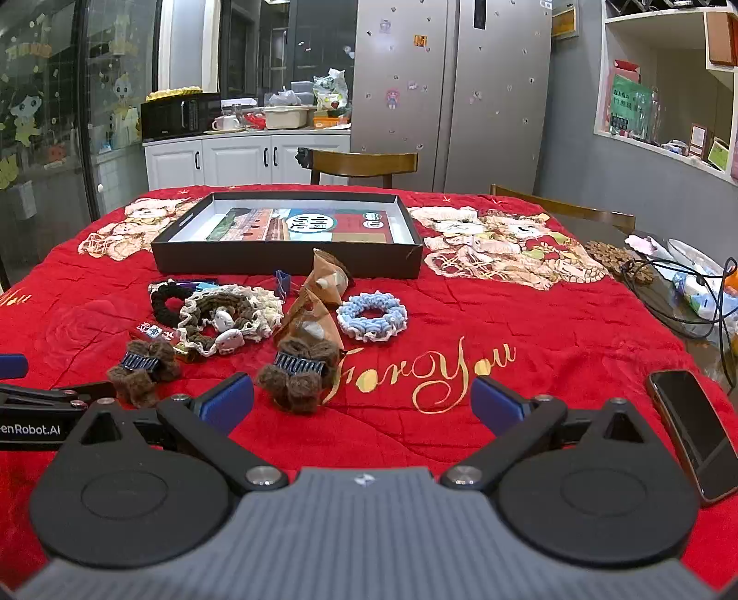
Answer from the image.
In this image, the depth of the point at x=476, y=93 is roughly 1311mm.
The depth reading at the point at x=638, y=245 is 598mm.
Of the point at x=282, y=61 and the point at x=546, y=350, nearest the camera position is the point at x=546, y=350.
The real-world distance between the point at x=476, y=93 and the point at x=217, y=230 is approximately 1370mm.
